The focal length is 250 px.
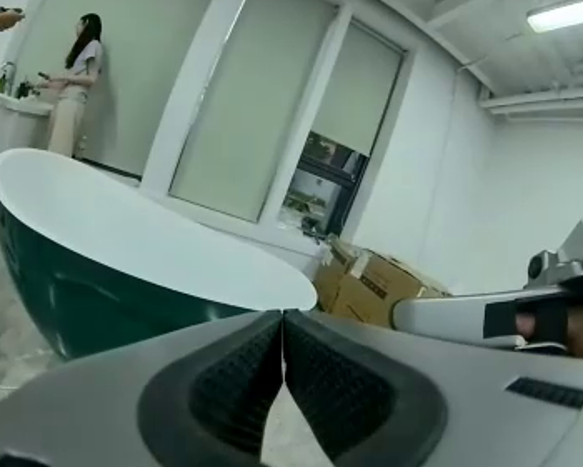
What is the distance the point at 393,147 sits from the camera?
2194 mm

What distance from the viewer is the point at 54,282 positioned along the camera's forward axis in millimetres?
516

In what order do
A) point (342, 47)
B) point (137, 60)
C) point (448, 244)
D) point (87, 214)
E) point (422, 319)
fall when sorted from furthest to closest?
point (448, 244) > point (342, 47) > point (137, 60) > point (87, 214) > point (422, 319)

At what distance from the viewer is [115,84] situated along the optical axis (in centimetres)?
154.2

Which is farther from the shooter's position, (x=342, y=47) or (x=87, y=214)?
(x=342, y=47)

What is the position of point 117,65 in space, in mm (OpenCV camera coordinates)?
(-1427, -1313, 1491)

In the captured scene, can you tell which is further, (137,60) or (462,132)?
(462,132)

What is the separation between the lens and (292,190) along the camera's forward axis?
235.9 cm

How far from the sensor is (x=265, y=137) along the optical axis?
2008mm

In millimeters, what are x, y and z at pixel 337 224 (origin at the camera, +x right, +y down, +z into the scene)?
(472, -88, 2587)

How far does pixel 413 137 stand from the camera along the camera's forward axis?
222.2cm

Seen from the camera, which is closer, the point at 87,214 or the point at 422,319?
the point at 422,319

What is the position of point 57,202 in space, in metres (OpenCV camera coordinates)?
(-0.945, -0.086, 0.787)

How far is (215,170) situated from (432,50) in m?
2.50

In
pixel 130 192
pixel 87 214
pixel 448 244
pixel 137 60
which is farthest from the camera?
pixel 448 244

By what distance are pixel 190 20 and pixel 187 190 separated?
1460mm

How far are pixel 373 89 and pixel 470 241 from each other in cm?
213.3

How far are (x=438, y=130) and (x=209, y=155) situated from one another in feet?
7.55

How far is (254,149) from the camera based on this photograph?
201.5 centimetres

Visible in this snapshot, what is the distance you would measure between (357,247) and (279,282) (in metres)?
1.07

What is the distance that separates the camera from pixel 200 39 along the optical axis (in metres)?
1.51

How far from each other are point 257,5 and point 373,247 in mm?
2490

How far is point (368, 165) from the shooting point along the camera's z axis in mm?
2387
